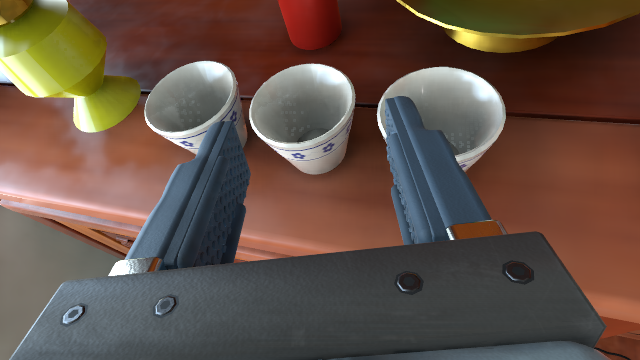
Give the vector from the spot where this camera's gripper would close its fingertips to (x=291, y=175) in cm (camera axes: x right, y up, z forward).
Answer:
(-1.5, -1.5, 7.1)

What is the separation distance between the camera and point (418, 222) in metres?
0.087

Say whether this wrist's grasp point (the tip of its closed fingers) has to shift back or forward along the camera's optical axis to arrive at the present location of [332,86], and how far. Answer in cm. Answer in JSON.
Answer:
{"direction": "forward", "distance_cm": 5.2}

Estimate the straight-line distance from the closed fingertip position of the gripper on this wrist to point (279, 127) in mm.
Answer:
69

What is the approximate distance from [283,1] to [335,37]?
48mm

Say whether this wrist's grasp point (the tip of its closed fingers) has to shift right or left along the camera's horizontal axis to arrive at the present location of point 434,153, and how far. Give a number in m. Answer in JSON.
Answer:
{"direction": "right", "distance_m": 0.037}

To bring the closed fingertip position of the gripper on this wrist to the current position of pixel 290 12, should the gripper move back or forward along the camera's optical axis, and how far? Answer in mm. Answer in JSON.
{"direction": "forward", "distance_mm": 98}

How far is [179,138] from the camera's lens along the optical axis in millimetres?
200

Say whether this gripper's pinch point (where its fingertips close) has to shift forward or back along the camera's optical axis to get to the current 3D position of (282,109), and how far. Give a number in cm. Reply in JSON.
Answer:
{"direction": "forward", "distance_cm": 6.3}

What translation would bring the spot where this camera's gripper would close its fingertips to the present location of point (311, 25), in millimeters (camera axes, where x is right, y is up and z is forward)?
(-3, 93, 103)

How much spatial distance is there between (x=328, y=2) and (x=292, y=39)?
0.042m

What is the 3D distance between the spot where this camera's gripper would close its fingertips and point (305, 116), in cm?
7.8

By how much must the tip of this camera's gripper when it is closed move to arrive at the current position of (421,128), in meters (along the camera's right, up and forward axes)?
(0.036, -0.001, -0.034)

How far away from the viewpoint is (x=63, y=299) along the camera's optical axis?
0.069 m

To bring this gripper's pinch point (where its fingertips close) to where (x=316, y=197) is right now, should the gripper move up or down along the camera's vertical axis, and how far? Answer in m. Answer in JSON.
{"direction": "down", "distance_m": 0.028}

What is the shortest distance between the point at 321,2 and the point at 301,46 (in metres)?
0.039

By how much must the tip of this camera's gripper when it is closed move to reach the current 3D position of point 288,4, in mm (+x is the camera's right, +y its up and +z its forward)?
(-19, 102, 92)

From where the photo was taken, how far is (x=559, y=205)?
0.182 meters

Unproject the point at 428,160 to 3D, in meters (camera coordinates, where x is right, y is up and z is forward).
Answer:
(0.031, 0.006, 0.103)

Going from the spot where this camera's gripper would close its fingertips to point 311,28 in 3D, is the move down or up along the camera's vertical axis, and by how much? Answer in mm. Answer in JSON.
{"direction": "up", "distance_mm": 91}
